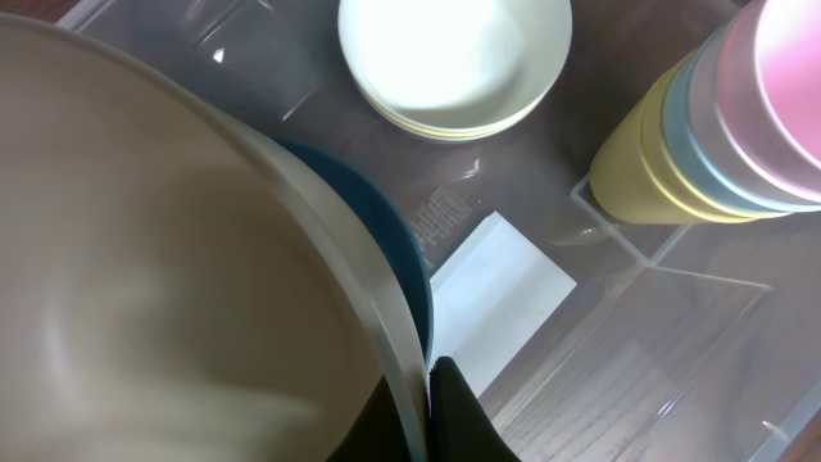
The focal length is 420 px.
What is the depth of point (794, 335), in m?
0.271
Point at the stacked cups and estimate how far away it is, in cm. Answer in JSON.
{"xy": [719, 141], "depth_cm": 13.8}
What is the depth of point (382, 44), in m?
0.242
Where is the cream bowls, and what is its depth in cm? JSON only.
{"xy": [457, 64], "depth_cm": 26.8}
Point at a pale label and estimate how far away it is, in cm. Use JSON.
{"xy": [499, 302], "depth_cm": 27.0}
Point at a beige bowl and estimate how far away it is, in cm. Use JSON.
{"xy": [168, 257], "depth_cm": 13.3}
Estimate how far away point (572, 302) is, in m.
0.271
